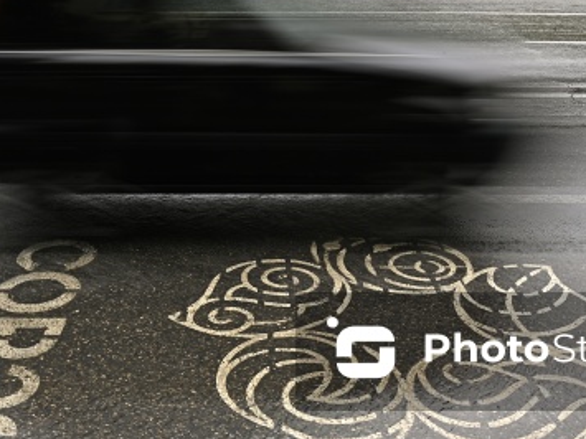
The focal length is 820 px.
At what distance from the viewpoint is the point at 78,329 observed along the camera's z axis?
13.2ft

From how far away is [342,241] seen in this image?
5053 millimetres

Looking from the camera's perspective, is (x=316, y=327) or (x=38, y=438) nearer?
(x=38, y=438)

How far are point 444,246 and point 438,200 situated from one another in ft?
2.38

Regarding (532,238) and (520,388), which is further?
(532,238)

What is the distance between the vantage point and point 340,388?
3640mm

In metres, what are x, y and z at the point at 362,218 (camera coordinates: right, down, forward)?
(0.45, 0.00, 5.39)

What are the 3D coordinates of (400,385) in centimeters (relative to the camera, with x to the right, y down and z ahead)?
(48, 74, 368)

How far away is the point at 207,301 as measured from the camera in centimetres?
431

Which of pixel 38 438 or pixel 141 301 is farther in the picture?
pixel 141 301

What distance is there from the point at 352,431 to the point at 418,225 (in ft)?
7.19

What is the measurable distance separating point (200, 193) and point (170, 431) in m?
2.52

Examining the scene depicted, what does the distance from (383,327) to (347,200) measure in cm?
172

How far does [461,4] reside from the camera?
47.7 feet

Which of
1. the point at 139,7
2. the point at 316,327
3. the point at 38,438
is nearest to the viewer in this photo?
the point at 38,438

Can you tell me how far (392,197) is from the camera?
5.75 meters

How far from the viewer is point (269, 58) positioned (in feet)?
16.4

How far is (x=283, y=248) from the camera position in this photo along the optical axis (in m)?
4.94

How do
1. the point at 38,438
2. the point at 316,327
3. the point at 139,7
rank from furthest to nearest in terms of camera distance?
the point at 139,7 → the point at 316,327 → the point at 38,438

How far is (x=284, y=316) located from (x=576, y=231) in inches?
87.5

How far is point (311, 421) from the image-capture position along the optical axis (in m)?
3.41

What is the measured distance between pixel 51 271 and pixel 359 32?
8.33 ft

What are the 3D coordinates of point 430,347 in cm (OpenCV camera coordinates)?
(66, 62, 397)
